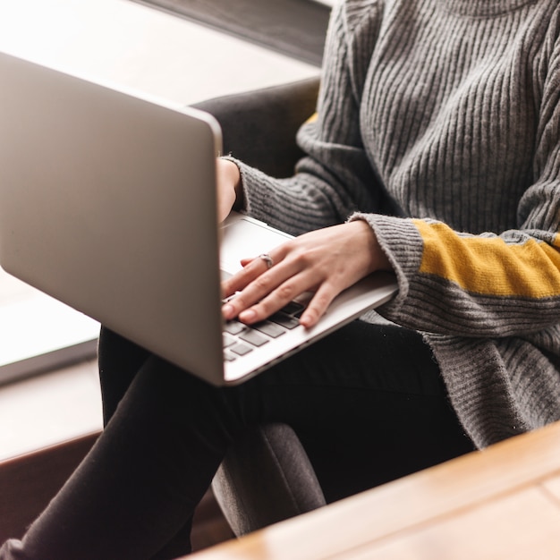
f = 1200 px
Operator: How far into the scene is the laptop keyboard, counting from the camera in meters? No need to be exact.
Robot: 1.3 meters
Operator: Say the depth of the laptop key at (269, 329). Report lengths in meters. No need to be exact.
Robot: 1.3 meters
